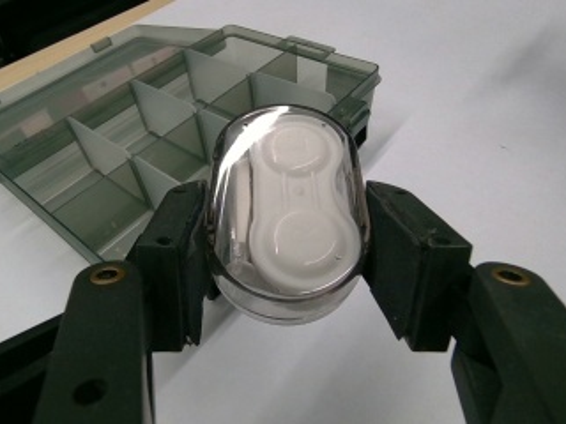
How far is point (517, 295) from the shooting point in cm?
6.6

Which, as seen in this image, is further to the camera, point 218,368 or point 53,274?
point 53,274

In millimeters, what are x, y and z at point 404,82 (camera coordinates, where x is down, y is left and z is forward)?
(-101, -94, 304)

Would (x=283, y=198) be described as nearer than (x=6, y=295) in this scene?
Yes

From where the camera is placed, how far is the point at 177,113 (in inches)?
9.22

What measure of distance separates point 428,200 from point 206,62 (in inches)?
6.77

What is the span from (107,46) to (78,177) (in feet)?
0.60

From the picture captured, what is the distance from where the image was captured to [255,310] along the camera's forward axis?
8.3cm

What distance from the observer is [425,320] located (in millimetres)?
78

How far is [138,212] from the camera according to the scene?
0.718 feet

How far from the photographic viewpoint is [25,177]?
21.6 centimetres

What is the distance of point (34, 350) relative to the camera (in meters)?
0.06

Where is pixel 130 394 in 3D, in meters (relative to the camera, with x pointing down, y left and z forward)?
(0.023, 0.019, 0.046)

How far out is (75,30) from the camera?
38.32 inches

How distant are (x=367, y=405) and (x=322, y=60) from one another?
21.0 cm

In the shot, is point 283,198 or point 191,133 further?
point 191,133

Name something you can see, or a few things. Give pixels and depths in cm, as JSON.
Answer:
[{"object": "white table sheet", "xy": [522, 113], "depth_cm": 27.0}]
